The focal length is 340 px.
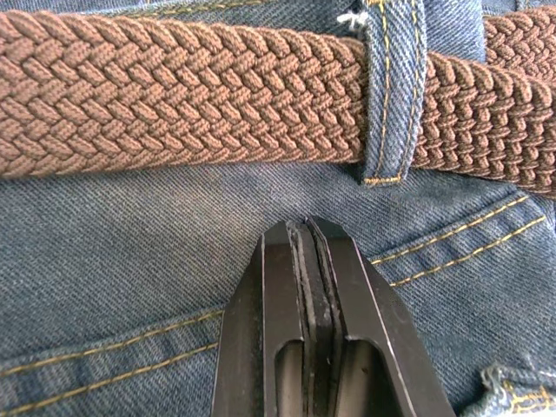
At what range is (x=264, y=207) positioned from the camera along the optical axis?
0.098 metres

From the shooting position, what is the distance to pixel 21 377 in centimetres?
7.7

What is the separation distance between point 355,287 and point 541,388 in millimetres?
70

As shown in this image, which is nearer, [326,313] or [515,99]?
[326,313]

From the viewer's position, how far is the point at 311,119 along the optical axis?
87mm

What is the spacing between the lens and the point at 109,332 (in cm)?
8.3

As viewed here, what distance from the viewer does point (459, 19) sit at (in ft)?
0.308

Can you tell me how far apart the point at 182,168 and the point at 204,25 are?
1.43 inches

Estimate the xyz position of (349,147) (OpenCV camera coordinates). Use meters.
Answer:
(0.020, -0.016, 0.092)

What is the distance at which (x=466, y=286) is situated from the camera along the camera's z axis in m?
0.097

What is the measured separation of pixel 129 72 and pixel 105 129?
0.55 inches

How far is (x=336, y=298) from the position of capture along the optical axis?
0.063 metres

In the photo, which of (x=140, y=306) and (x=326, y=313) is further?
(x=140, y=306)

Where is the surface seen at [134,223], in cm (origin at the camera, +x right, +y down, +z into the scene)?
(-3.8, 0.5, 9.0)

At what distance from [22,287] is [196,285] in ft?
0.137

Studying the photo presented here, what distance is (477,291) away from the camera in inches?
3.80

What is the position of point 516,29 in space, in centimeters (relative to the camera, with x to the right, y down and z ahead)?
(7.4, -5.5, 10.4)

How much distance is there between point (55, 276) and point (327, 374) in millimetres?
69

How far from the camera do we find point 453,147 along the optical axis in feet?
0.310

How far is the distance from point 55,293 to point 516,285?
126 mm
